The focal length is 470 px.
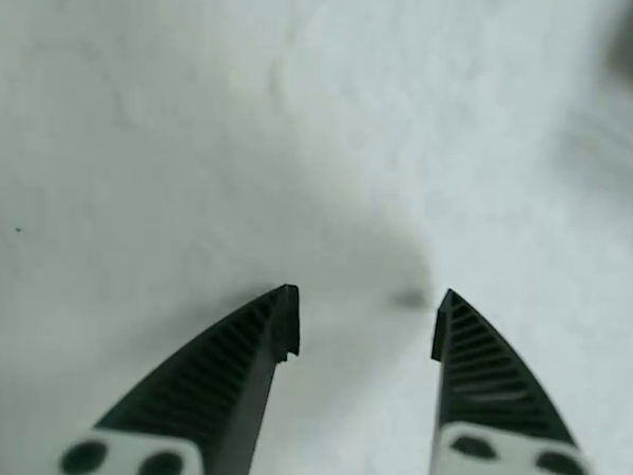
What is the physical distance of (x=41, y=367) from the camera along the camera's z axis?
5.01 inches

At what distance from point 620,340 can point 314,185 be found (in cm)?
9.6

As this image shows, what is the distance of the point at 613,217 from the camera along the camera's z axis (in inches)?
5.07

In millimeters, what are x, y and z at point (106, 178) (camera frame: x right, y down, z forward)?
(-54, -15, 122)

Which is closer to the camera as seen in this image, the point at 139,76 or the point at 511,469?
the point at 511,469

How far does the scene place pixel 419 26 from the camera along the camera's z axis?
0.396 feet

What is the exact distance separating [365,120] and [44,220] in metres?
0.086

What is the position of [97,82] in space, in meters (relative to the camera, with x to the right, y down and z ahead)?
(-0.054, -0.038, 0.119)

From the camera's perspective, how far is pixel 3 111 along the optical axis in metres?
0.119

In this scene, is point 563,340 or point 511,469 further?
point 563,340

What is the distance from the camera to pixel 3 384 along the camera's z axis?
0.127 meters

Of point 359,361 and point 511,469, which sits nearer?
point 511,469

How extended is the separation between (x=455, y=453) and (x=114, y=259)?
94mm

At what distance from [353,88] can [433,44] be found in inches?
0.91

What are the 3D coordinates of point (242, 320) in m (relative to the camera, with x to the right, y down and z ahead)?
(-0.018, 0.020, 0.114)

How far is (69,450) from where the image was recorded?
0.241ft

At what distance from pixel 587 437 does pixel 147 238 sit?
135 millimetres

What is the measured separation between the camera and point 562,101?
0.124m

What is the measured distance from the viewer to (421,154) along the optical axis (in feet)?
0.410

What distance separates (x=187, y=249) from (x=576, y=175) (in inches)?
4.15

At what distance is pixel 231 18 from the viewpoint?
11.9cm
